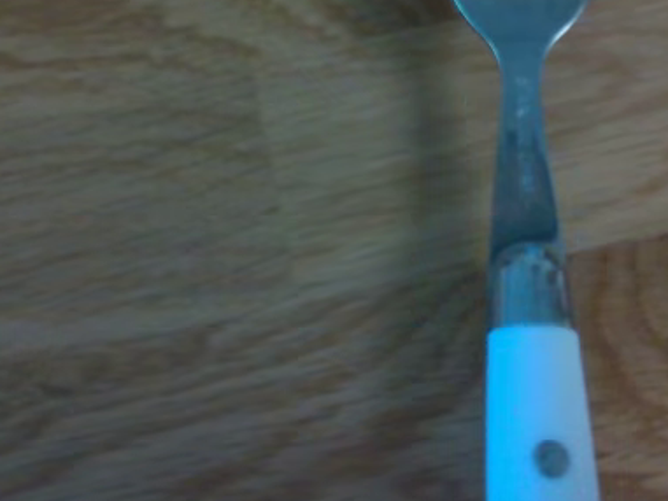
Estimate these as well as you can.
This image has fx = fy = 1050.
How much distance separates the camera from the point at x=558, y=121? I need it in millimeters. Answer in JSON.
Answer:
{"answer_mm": 178}
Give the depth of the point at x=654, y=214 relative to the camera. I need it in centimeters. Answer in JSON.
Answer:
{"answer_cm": 17.1}
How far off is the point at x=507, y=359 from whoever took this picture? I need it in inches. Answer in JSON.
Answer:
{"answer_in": 5.7}
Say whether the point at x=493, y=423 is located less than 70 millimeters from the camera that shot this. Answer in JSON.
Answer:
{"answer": false}
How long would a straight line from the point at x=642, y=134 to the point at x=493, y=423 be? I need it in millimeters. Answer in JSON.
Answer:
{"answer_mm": 62}
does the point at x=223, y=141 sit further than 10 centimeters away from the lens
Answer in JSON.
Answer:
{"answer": true}
